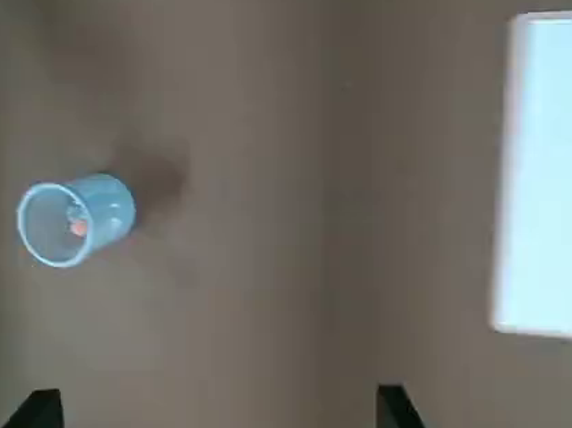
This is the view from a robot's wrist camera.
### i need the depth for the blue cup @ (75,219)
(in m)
0.590 meters.

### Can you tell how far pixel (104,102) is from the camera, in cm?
60.3 centimeters.

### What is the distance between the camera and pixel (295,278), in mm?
595 millimeters.

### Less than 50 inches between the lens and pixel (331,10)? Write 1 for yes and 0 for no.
1

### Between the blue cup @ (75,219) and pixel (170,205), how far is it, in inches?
4.2 inches.

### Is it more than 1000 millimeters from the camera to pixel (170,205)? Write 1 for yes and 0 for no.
0

